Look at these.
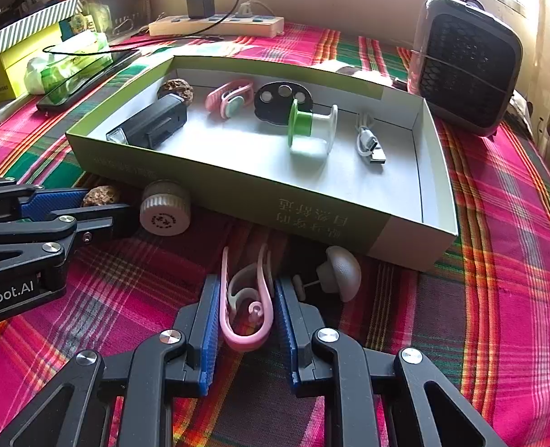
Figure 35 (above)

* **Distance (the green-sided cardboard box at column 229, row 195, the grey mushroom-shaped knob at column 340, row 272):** 6.4 cm
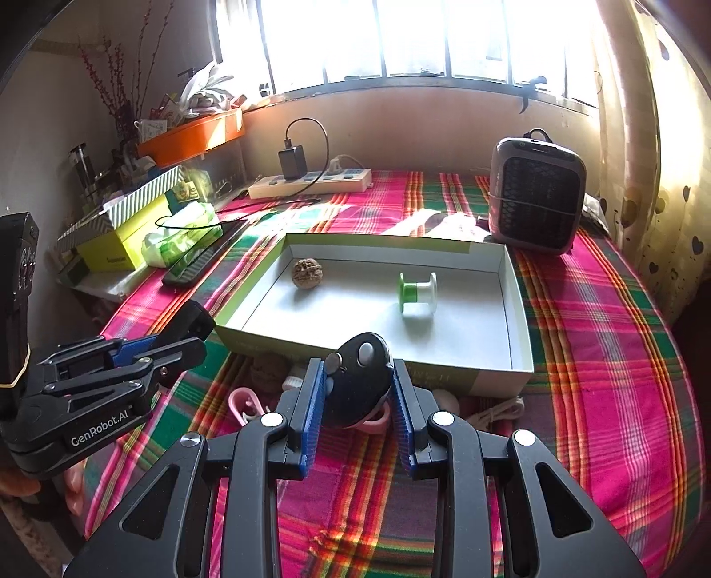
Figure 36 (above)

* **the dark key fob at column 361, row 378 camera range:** 10.7 cm
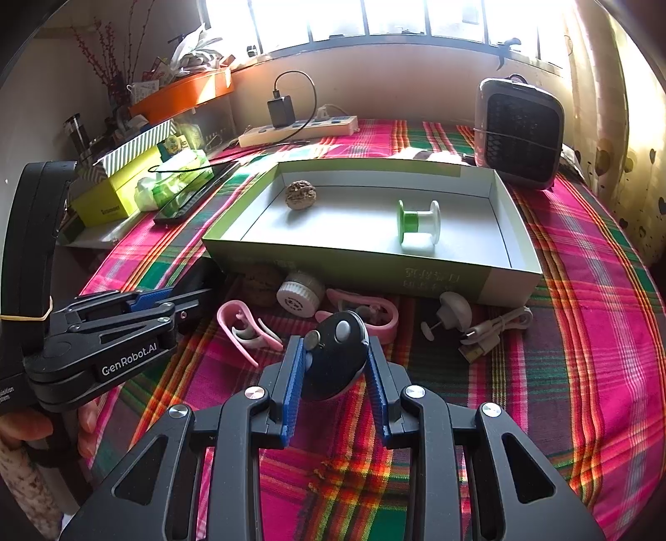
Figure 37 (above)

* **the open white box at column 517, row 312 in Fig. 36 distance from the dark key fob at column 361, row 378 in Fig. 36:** 14.8 cm
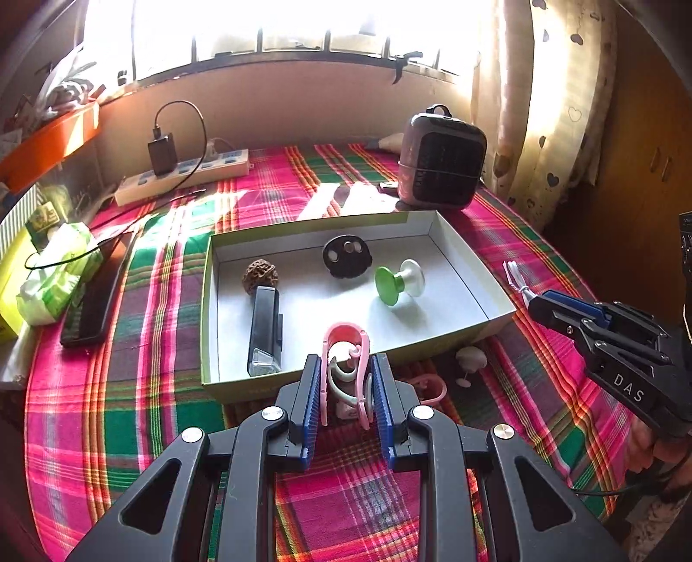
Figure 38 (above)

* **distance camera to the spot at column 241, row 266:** 24.2 cm
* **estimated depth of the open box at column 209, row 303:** 18.4 cm
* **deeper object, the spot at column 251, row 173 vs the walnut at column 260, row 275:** the spot at column 251, row 173
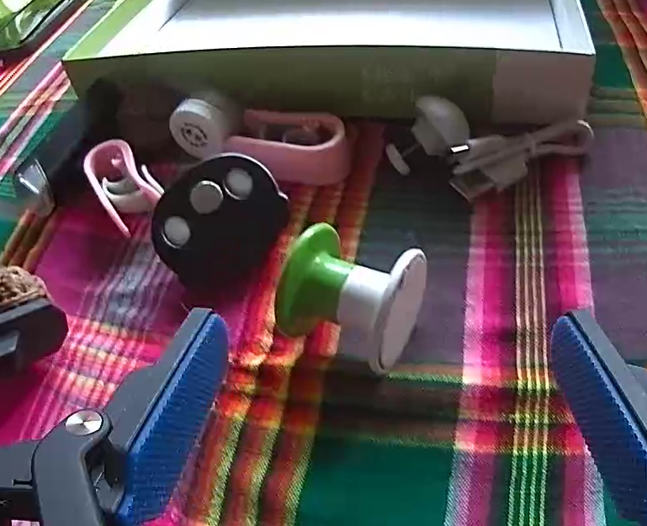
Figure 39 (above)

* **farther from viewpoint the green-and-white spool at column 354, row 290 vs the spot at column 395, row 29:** the spot at column 395, row 29
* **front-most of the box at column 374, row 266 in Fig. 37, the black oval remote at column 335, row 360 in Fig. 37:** the black oval remote
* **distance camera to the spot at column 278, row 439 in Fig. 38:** 6.9 cm
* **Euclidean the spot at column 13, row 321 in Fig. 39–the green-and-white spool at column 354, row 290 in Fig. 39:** 10.7 cm
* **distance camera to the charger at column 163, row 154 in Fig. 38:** 31.7 cm
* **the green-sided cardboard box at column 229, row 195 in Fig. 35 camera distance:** 13.5 cm
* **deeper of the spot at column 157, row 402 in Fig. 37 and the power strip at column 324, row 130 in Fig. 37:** the power strip at column 324, row 130 in Fig. 37
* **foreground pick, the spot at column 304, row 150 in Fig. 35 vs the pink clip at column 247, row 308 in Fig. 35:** the pink clip at column 247, row 308 in Fig. 35
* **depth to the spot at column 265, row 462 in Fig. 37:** 10.4 cm
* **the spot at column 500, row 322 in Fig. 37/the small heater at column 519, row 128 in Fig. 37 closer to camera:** the spot at column 500, row 322 in Fig. 37
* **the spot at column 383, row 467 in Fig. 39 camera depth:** 12.7 cm
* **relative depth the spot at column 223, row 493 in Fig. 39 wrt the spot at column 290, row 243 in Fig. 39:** -4.7 cm
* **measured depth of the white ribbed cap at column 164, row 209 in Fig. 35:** 12.6 cm
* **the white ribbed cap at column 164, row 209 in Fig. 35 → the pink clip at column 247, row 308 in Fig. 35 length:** 6.1 cm
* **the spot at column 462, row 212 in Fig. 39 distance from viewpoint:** 17.1 cm
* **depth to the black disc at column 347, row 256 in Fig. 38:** 24.0 cm
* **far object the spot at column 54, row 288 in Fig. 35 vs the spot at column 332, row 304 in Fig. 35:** the spot at column 332, row 304 in Fig. 35
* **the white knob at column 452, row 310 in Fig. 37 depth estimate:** 12.8 cm
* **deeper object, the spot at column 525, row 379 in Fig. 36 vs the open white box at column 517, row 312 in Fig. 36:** the open white box at column 517, row 312 in Fig. 36
